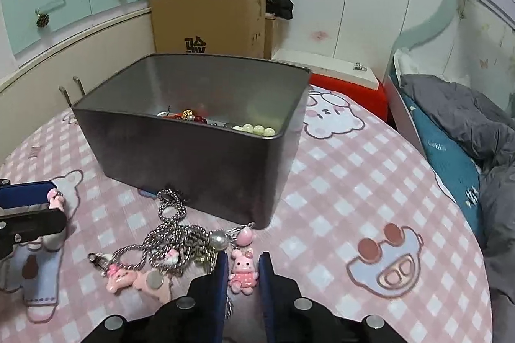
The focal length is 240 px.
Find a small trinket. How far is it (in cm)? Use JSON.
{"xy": [243, 276], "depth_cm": 12.2}
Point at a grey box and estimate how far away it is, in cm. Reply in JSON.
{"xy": [228, 174], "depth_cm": 11.4}
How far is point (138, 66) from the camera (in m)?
0.165
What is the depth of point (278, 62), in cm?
14.5
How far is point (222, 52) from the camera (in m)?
0.847
